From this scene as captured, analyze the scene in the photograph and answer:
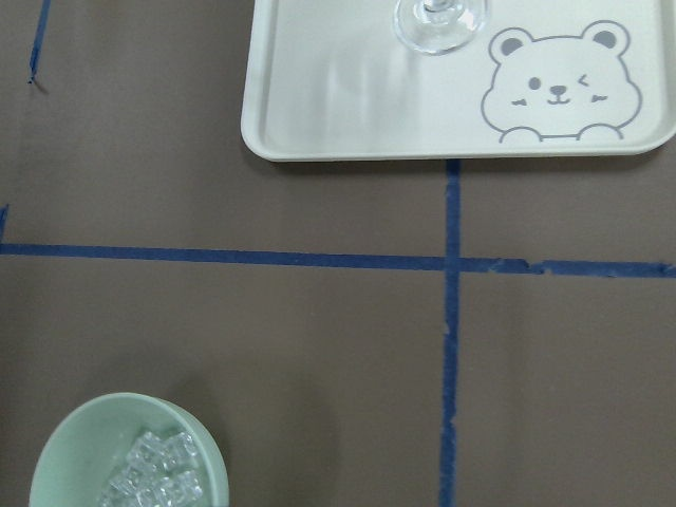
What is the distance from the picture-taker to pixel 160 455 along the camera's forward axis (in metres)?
0.347

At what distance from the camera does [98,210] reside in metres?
0.418

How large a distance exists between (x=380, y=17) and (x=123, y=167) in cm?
25.0

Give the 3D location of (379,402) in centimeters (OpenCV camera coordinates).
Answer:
(2.7, 10.3, 33.2)

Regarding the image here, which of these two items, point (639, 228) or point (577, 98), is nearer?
point (639, 228)

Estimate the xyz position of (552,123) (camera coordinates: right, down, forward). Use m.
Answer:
(0.148, -0.089, 0.339)

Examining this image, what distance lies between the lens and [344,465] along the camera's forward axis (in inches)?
12.97

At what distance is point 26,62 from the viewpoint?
47.6 cm

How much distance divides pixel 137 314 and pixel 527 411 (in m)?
0.296

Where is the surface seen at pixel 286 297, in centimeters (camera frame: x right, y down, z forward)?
(-3.9, 3.4, 36.3)

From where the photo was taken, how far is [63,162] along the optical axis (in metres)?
0.439

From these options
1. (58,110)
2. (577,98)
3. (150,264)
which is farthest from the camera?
(58,110)

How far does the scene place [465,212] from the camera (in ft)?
1.128

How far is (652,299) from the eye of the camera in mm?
305

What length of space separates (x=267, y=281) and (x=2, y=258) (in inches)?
10.03

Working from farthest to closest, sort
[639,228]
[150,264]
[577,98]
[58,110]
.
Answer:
[58,110]
[150,264]
[577,98]
[639,228]

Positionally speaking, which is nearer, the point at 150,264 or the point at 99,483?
the point at 99,483

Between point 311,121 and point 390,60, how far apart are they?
0.077 meters

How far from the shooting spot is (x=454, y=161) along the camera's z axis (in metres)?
0.353

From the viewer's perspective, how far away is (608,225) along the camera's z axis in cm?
31.9

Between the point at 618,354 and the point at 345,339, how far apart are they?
174 mm

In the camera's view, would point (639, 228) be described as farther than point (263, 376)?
No

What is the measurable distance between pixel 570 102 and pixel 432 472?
26.7 cm
